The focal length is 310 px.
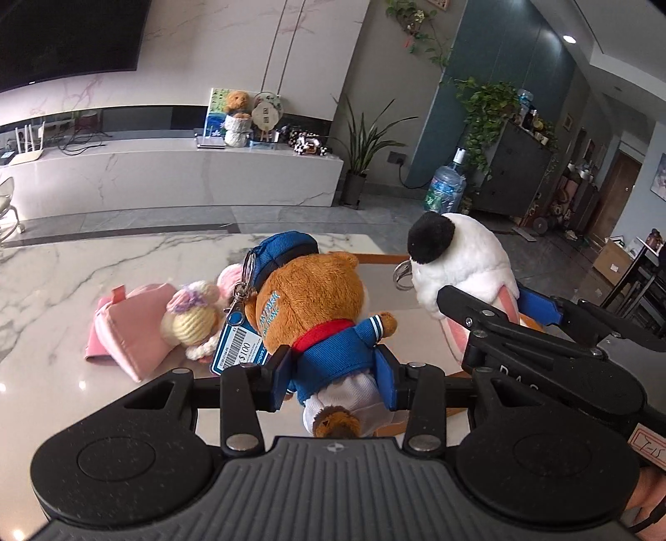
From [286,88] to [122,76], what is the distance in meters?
0.92

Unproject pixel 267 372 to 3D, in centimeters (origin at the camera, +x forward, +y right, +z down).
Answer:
(10.6, -2.4, 3.4)

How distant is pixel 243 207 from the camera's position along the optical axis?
1.57 m

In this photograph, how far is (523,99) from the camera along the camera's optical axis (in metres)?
2.10

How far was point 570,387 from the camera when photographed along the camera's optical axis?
87mm

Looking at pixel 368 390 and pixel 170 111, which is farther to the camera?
pixel 170 111

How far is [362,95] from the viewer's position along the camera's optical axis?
5.683 ft

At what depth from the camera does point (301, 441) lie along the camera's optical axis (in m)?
0.06

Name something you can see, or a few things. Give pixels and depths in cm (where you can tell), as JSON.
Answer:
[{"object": "pink pouch", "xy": [129, 329], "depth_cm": 26.4}, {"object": "crocheted doll", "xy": [194, 321], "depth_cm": 28.6}, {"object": "marble table", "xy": [63, 266]}, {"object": "brown bear", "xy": [310, 300], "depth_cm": 13.7}]

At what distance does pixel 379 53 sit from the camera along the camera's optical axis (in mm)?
1580

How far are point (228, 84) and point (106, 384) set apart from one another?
1.60 m

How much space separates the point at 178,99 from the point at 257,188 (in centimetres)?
67.3

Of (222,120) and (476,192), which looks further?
(476,192)

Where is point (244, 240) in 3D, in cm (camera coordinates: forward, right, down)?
(57.1, -17.2, -7.3)

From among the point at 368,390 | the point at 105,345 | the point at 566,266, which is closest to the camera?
the point at 368,390

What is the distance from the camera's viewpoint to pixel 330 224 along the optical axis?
5.434ft

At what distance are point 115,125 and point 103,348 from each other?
1.55 m

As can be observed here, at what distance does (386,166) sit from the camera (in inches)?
86.21
